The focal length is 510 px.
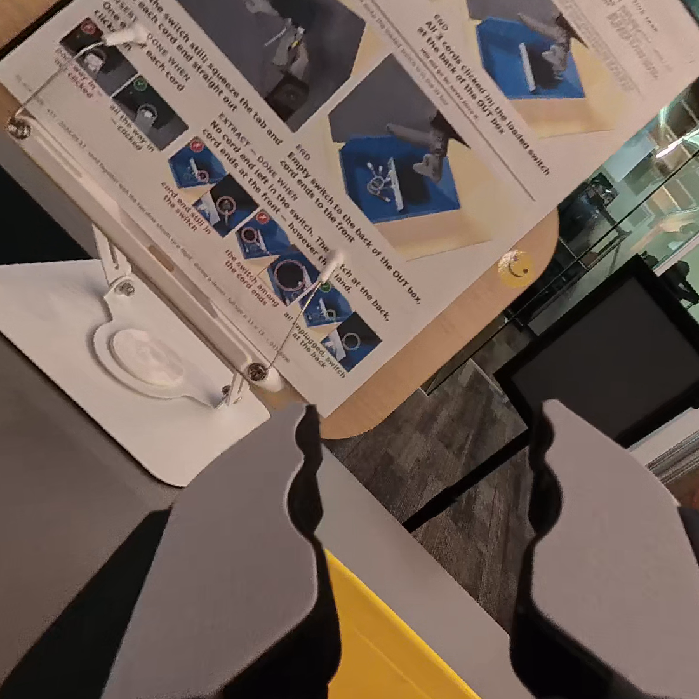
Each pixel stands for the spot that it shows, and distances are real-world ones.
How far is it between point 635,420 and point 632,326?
152 millimetres

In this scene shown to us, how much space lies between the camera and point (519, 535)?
243.1 cm

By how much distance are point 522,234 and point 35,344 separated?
362 mm

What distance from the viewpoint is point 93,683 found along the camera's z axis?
0.06m

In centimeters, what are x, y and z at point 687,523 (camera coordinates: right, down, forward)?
(5.8, 2.9, 7.6)

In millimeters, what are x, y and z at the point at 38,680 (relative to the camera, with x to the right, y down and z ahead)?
(-38, 42, 65)

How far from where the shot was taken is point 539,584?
0.07 metres

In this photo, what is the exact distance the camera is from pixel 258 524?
0.288ft

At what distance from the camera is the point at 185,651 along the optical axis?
2.60 inches

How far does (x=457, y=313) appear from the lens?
1.138ft

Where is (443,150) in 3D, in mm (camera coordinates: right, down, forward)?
(66, -125, 349)

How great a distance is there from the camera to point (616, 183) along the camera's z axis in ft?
13.72

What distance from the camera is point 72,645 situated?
6.9 centimetres

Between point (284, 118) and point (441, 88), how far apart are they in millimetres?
101

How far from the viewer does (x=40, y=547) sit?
32.1 cm
